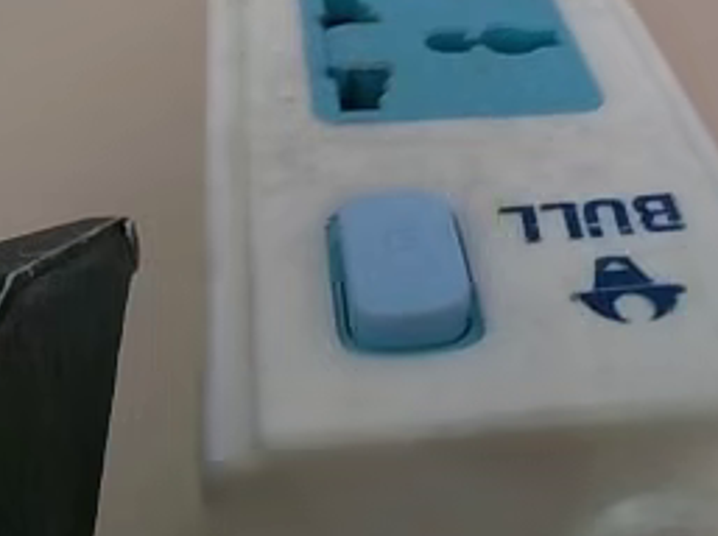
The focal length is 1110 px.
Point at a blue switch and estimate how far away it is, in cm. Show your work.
Pixel: (406, 294)
Edge pixels: (332, 283), (465, 261)
Span in the image = sqrt((465 - 332)**2 + (283 - 261)**2) = 135 px
Real span ~ 1.1 cm
Distance = focal length * real span / span in the image = 1110 * 1.1 / 135 = 9.0 cm
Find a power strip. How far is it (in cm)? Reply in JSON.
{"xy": [518, 355], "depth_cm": 8.8}
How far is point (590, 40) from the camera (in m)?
0.130
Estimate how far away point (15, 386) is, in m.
0.073
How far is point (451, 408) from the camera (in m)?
0.084
